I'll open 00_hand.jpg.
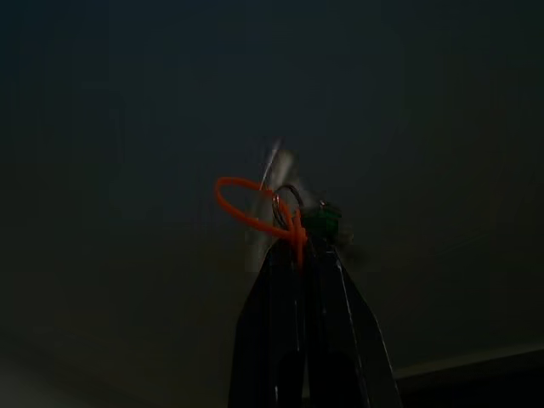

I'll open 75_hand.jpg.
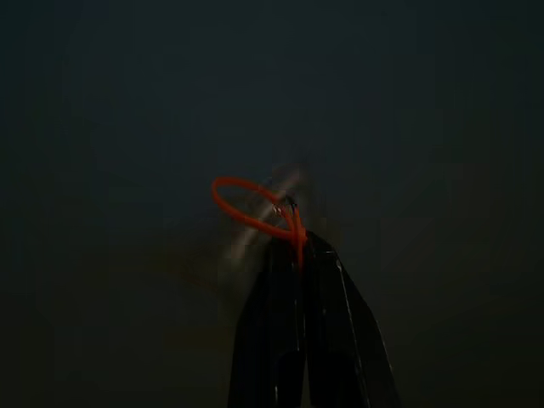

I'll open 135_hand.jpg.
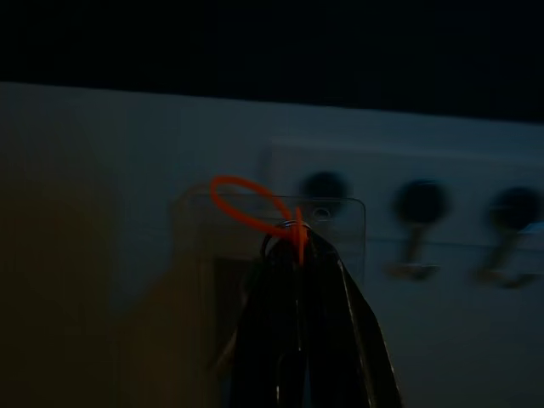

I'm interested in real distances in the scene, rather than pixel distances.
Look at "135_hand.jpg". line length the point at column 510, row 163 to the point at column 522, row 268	0.048 m
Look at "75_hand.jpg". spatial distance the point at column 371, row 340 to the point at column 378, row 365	0.005 m
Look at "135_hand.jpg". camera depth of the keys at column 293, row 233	0.098 m
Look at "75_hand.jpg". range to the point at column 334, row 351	0.067 m
